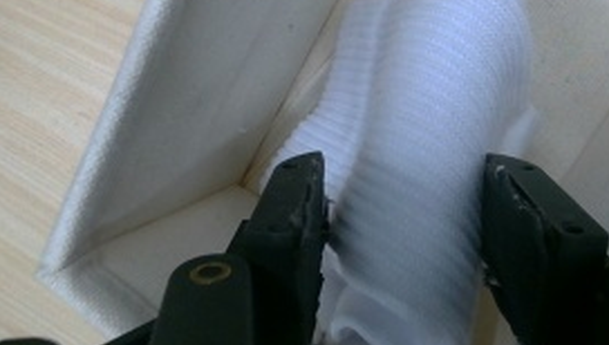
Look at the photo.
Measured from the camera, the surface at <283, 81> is 6.5 in away.
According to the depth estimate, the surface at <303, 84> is 7.0 in from the camera.
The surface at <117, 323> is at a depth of 3.7 in.
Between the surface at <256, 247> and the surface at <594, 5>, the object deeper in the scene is the surface at <594, 5>.
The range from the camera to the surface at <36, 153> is 8.9 in.
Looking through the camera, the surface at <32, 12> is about 8.5 in away.
